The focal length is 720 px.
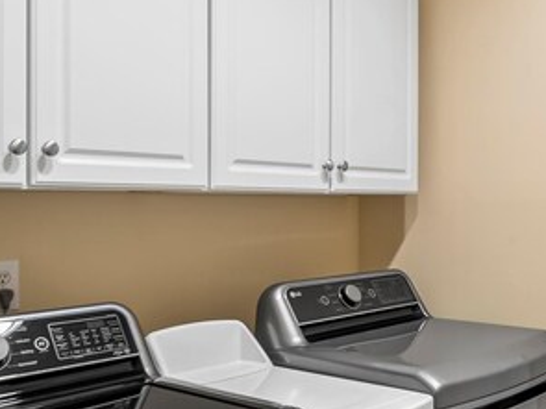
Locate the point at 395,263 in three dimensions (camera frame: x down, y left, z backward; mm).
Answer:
(216, -447, -2583)

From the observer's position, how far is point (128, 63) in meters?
1.63

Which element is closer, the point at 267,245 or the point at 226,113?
the point at 226,113

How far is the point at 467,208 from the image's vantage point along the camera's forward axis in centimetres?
236

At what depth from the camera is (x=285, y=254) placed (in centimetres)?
244

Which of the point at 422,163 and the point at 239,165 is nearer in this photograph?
the point at 239,165

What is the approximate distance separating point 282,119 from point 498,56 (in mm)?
820

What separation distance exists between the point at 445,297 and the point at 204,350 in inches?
37.5

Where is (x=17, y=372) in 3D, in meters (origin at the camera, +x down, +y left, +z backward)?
(0.33, 0.49, -1.50)

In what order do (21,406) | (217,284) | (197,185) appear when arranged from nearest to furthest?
(21,406) < (197,185) < (217,284)

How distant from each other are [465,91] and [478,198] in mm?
368

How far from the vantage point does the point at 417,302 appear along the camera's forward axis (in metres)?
2.35

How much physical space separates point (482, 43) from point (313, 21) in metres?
0.64

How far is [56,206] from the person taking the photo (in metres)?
1.90

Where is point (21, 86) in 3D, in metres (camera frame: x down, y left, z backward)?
(-0.23, 0.48, -1.46)

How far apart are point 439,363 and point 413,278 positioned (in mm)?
839

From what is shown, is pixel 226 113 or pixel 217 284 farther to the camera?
pixel 217 284

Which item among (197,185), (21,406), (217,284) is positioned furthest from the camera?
(217,284)

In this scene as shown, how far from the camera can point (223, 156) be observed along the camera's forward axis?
1812 millimetres

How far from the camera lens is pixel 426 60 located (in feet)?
8.14

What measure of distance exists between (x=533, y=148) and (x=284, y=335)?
977mm

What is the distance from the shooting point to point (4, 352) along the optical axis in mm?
1495

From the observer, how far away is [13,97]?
57.2 inches
